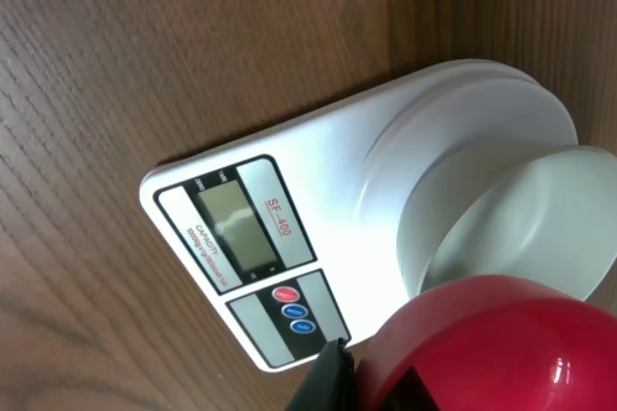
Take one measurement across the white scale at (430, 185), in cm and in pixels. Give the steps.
True span ≈ 20.0 cm
Edge pixels: (180, 259), (614, 157)
Span in the image = √((614 - 180)² + (259 - 157)²) = 446 px
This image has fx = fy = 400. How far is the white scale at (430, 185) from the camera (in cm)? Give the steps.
Distance from the camera = focal length · true span / span in the image = 400 · 20.0 / 446 = 17.9 cm
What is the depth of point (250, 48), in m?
0.172
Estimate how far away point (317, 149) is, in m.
0.183
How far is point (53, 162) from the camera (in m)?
0.167
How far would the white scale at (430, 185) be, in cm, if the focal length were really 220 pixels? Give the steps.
Distance from the camera = focal length · true span / span in the image = 220 · 20.0 / 446 = 9.9 cm
